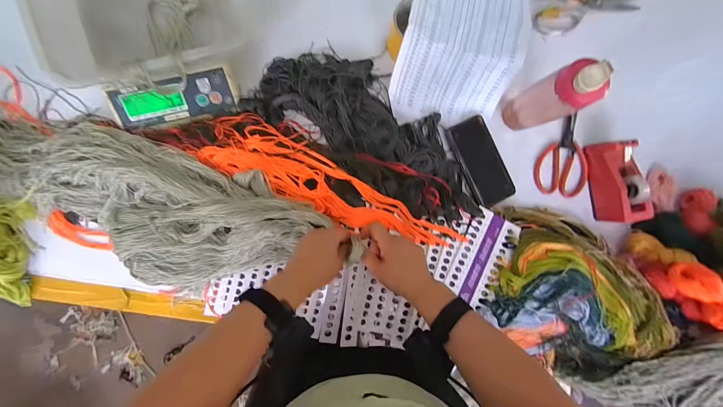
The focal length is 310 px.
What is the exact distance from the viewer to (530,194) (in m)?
0.620

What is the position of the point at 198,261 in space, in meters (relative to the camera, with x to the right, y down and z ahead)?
(-0.275, 0.097, 0.525)

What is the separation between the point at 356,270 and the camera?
20.45 inches

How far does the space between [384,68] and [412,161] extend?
0.189 metres

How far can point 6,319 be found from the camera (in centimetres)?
113.7

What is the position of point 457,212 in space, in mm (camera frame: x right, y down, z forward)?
(169, 15, 547)

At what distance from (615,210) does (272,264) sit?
631 mm

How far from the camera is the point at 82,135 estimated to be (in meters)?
0.498

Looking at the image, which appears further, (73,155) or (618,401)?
(618,401)

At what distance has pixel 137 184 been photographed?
0.498 metres

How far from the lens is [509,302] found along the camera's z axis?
0.516 meters

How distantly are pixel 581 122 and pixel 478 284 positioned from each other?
0.390 metres

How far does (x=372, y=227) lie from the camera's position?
490 mm

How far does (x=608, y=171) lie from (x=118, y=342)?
155.4 centimetres

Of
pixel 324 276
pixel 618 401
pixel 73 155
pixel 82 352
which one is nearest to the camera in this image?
pixel 324 276

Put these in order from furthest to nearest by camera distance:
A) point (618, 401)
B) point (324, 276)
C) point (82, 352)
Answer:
point (82, 352) → point (618, 401) → point (324, 276)

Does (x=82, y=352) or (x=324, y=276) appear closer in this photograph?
(x=324, y=276)

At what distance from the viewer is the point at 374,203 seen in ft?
1.782

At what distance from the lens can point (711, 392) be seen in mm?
513

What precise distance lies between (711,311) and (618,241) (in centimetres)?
16.7

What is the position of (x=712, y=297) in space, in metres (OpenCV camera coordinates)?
(0.552, 0.148, 0.490)

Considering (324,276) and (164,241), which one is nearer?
(324,276)

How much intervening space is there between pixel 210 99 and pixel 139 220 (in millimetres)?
232
